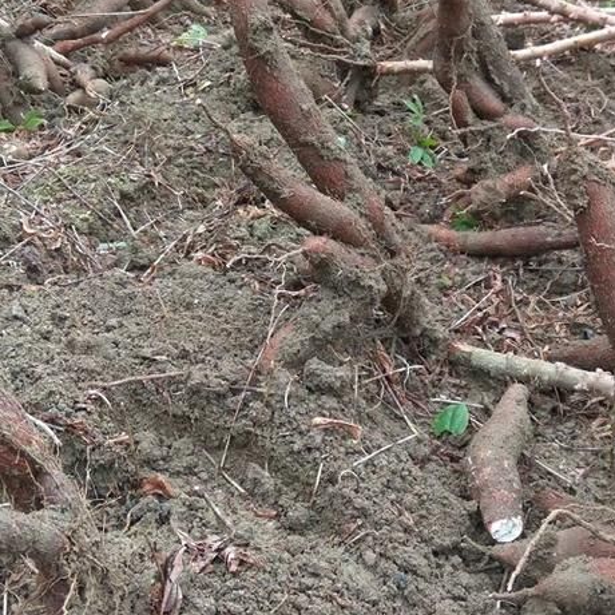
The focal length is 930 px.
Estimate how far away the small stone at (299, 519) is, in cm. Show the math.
Endpoints: (297, 504), (297, 531)
Physical size: about 4.3 cm
Apparent size = 531 - 504 = 27 px
Depth = focal length * physical size / apparent size = 930 * 4.3 / 27 = 148.1 cm
